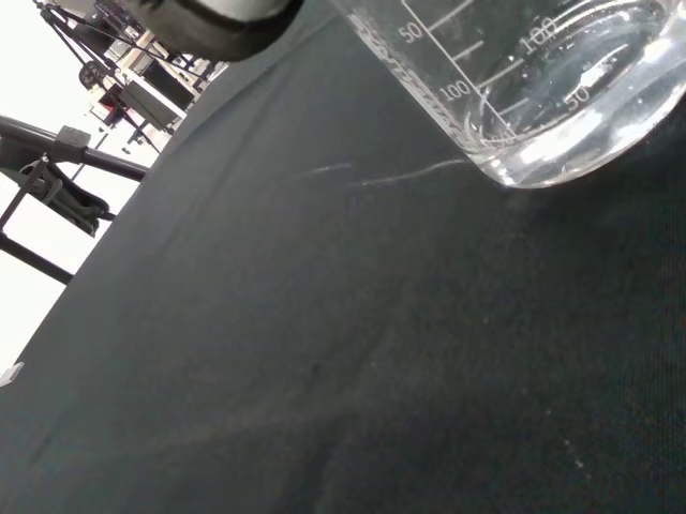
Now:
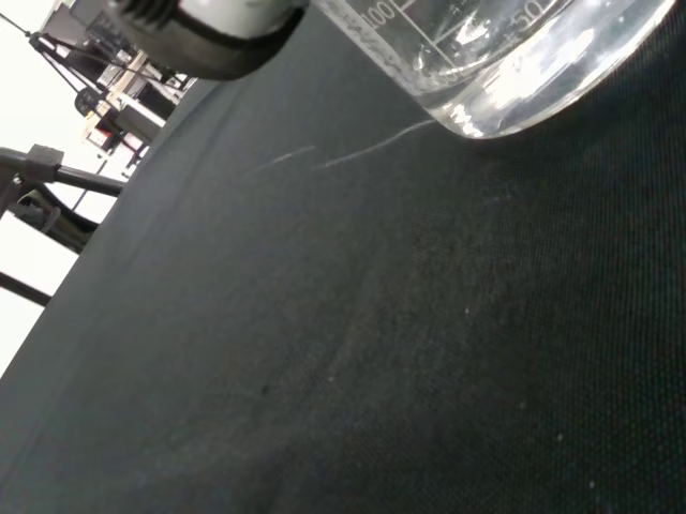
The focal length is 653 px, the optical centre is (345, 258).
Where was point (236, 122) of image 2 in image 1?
[269, 127]
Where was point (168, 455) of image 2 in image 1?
[227, 416]
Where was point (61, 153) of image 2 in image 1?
[88, 136]
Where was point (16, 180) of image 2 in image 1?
[44, 159]
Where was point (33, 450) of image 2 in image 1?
[79, 410]
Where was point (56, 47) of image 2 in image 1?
[67, 20]
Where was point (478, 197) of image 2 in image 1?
[497, 233]
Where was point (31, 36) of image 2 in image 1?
[43, 8]
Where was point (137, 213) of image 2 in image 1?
[167, 201]
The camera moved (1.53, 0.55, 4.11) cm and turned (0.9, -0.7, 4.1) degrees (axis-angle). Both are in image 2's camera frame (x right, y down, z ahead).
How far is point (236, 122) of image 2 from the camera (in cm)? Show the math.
Same point in image 1: (269, 127)
Lens distortion: small
Without the rotation = (269, 127) rotated by (-0.9, 0.7, -4.1) degrees = (269, 143)
Disparity in x = 269 - 236 = 33 px
Pixels from centre = 269 - 345 = -76 px
Depth = (focal length · move right - pixels from centre · move ahead) / disparity = (653 · 1.53 - (-76) · 4.11) / 33 = (999.09 - (-312.36)) / 33 = 1311.45 / 33 = 39.7 cm
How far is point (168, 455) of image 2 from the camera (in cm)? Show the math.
Same point in image 1: (227, 416)
Lens distortion: small
Without the rotation = (227, 416) rotated by (-0.9, 0.7, -4.1) degrees = (247, 434)
Disparity in x = 247 - 168 = 79 px
Pixels from centre = 247 - 345 = -98 px
Depth = (focal length · move right - pixels from centre · move ahead) / disparity = (653 · 1.53 - (-98) · 4.11) / 79 = (999.09 - (-402.78)) / 79 = 1401.87 / 79 = 17.7 cm
